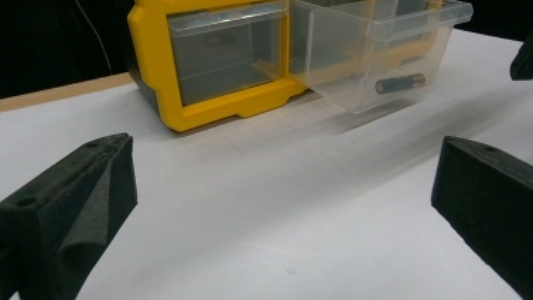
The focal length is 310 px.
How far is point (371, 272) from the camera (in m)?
0.17
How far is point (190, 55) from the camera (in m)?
0.27
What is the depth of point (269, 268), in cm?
17.2
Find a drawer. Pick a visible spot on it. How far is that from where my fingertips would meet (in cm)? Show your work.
Where the fingertips would meet: at (279, 151), depth ≈ 11.4 cm
Drawer: at (366, 61), depth ≈ 24.5 cm
Ahead = object depth − fingertip depth = 24.5 − 11.4 = 13.1 cm
Right of the fingertips ≈ 8.1 cm
Down from the fingertips ≈ -6.3 cm
Total distance = √(ahead² + right² + down²) = √(13.1² + 8.1² + (-6.3)²) = 16.6 cm
